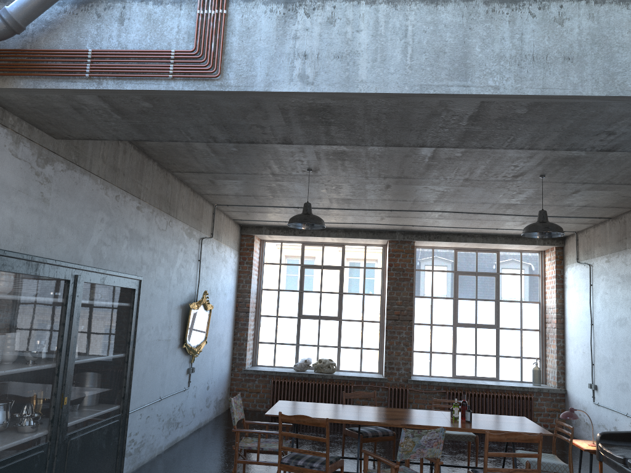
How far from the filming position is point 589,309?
32.5ft

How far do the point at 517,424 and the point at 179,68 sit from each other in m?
5.29

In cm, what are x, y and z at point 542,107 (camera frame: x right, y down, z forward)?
(148, -84, 357)

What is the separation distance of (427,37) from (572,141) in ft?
5.03

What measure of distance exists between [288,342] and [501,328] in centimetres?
470

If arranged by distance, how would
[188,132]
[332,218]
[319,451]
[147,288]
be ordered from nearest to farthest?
[188,132]
[147,288]
[319,451]
[332,218]

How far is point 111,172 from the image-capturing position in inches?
231

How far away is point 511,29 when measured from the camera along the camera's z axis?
3.46m

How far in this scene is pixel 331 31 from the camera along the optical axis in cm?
357

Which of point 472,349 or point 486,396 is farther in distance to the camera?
point 472,349

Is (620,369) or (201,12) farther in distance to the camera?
(620,369)

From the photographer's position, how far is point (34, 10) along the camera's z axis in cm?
358

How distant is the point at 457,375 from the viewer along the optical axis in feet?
39.0

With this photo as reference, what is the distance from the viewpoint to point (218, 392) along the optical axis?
1061 cm

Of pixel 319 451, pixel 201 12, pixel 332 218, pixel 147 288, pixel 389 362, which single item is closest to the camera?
pixel 201 12

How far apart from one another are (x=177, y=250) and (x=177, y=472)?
9.86ft

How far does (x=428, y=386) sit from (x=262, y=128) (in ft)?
27.6

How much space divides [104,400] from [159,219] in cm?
305

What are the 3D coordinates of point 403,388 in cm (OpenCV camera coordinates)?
(178, 307, 1101)

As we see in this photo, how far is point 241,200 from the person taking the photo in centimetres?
932

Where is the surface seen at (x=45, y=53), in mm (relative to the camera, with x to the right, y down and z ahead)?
(-1824, -1240, 3697)

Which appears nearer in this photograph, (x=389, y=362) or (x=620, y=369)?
(x=620, y=369)

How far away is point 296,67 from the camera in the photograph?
11.7 ft
